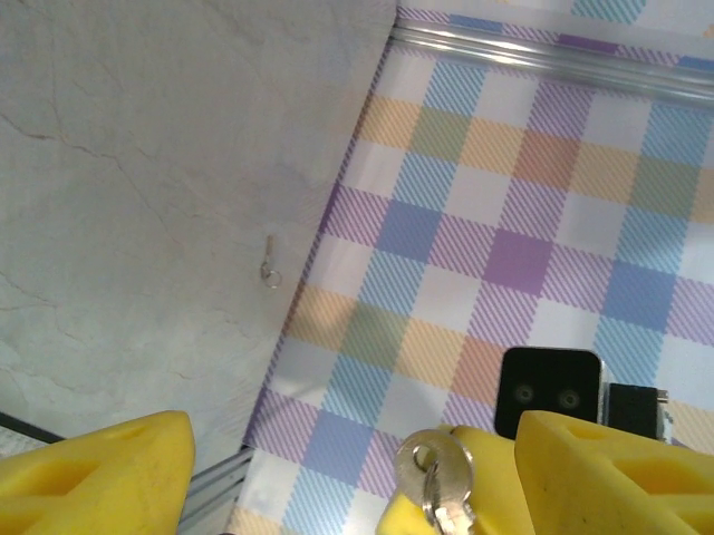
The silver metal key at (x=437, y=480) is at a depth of 0.097 m.
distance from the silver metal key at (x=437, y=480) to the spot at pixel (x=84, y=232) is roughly 0.226 m
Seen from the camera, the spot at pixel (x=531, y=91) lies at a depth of 0.725 m.
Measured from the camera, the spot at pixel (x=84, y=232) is 0.236 m away.
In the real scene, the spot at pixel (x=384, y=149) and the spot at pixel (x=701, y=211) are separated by 0.491 m, point to point.
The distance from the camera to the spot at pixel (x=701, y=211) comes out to 0.649 m.
